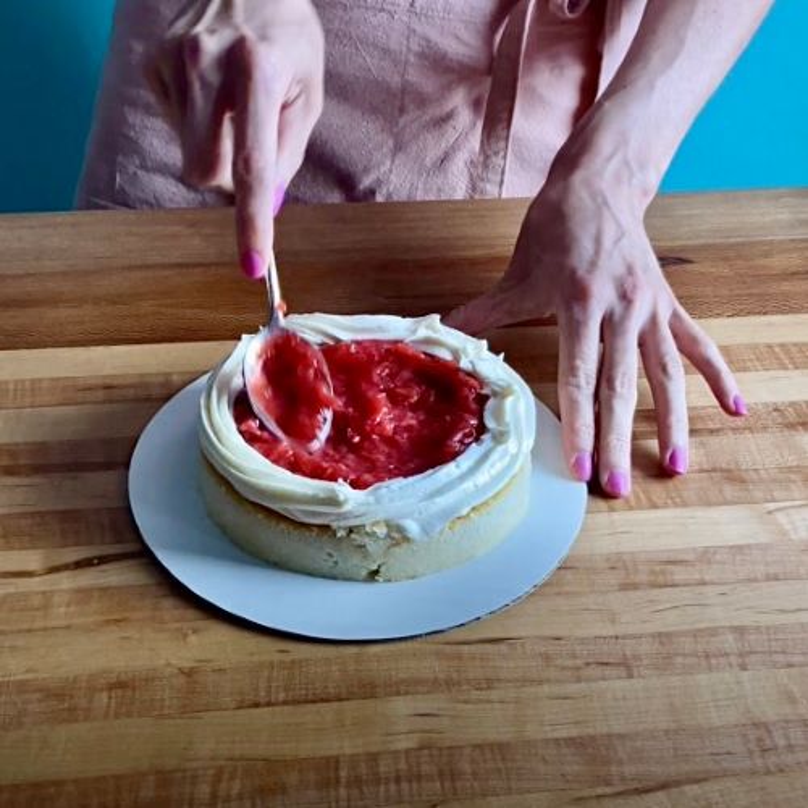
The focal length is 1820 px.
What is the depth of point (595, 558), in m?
0.832
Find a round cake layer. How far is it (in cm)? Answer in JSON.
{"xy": [398, 493], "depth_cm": 80.0}
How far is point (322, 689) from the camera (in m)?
0.770
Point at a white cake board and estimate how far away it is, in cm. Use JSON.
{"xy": [327, 597], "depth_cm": 80.6}
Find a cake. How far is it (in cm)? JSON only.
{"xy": [393, 466], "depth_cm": 82.0}
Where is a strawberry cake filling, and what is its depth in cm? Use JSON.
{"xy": [366, 411], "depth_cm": 84.1}
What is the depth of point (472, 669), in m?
0.778
